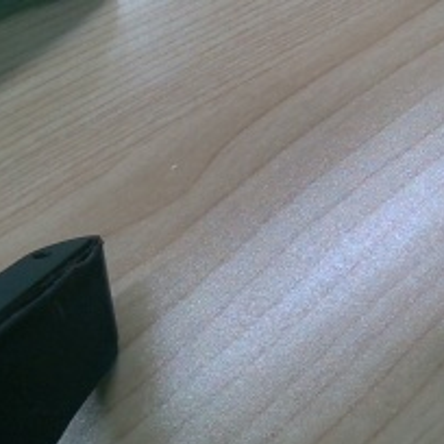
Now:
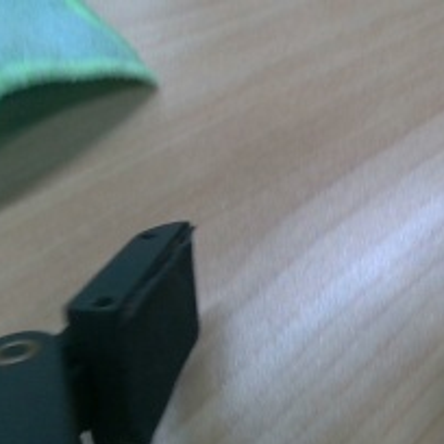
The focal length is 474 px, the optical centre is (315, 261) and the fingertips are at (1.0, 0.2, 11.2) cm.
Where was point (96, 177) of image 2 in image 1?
[44, 86]
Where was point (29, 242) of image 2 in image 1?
out of view
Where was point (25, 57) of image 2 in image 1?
out of view
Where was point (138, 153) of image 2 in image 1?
[90, 62]
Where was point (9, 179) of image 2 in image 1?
out of view
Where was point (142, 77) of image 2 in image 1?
out of view
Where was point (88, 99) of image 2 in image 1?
[37, 5]
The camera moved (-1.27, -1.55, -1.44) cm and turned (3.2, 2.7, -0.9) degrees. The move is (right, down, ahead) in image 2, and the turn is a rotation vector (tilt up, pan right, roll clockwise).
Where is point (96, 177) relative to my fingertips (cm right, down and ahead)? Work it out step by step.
Match in image 1: (44, 86)
Lens distortion: small
Without the rotation = (44, 86) rotated by (-3.2, -2.7, 0.9) degrees = (22, 107)
Shift in x = 22 - 96 = -74 px
Pixels from centre = 22 - 315 = -293 px
Depth = (focal length * move right - pixels from centre * move ahead) / shift = (474 * (-1.27) - (-293) * (-1.44)) / (-74) = (-601.98 - 421.92) / (-74) = -1023.9 / (-74) = 13.8 cm
Right of the camera = (x - centre x) * depth / focal length = (96 - 315) * 13.8 / 474 = -6.4 cm
Down from the camera = (y - centre y) * depth / focal length = (177 - 261) * 13.8 / 474 = -2.4 cm
From the fingertips = (right, down, depth) - fingertips = (-6.4, -2.4, 13.8) - (1.0, 0.2, 11.2) = (-7.4, -2.6, 2.6) cm
Would closing now pinch that exact spot? no
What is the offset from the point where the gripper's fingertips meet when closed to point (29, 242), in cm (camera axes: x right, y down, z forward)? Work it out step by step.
Match in image 1: out of view, so can't triangulate
Estimated depth ≈ 12.5 cm
Right of the camera = (x - centre x) * depth / focal length = (29 - 315) * 12.5 / 474 = -7.5 cm
Down from the camera = (y - centre y) * depth / focal length = (242 - 261) * 12.5 / 474 = -0.5 cm
From the fingertips = (right, down, depth) - fingertips = (-7.5, -0.5, 12.5) - (1.0, 0.2, 11.2) = (-8.5, -0.7, 1.3) cm
Would closing now pinch that exact spot? no
